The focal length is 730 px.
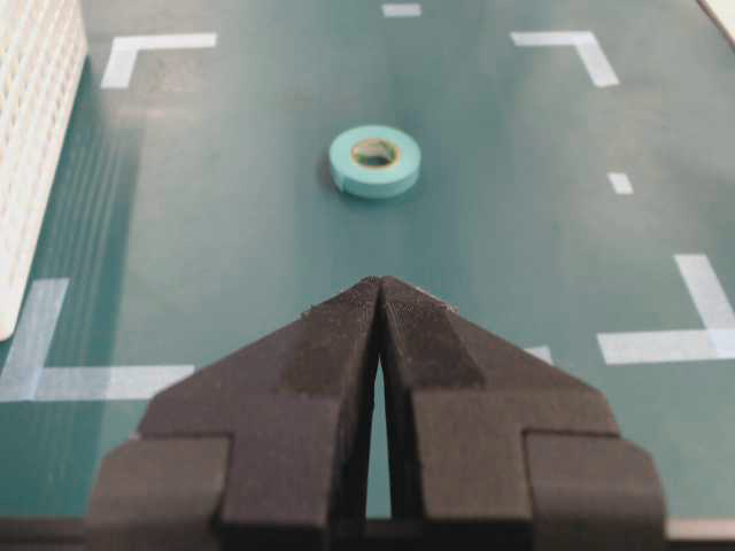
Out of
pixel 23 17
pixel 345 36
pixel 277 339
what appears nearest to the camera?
pixel 277 339

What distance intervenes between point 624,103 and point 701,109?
5.2 cm

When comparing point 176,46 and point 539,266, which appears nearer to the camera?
point 539,266

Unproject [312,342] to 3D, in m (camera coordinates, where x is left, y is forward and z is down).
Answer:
(0.006, 0.106, 0.010)

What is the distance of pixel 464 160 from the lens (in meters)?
0.442

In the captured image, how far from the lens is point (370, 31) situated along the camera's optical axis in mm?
535

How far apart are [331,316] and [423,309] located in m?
0.016

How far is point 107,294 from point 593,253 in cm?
25.4

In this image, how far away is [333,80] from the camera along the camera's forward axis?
0.492 metres

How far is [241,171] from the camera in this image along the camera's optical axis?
427mm

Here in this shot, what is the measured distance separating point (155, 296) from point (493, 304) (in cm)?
16.8

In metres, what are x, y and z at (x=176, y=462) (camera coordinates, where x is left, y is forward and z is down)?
(0.018, 0.072, 0.019)

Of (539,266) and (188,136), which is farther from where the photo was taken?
(188,136)

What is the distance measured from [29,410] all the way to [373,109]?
27.4 centimetres

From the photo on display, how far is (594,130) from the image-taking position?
46.7 centimetres

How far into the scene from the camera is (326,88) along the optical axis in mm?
485

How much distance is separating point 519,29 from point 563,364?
0.303m

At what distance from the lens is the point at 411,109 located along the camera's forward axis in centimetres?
47.4

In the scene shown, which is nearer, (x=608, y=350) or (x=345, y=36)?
(x=608, y=350)

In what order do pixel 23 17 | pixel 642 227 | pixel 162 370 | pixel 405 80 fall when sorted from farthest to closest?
pixel 405 80, pixel 642 227, pixel 23 17, pixel 162 370

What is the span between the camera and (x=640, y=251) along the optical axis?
1.298ft

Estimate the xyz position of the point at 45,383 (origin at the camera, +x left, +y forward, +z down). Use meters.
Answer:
(0.139, 0.326, 0.051)

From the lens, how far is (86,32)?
1.706 feet
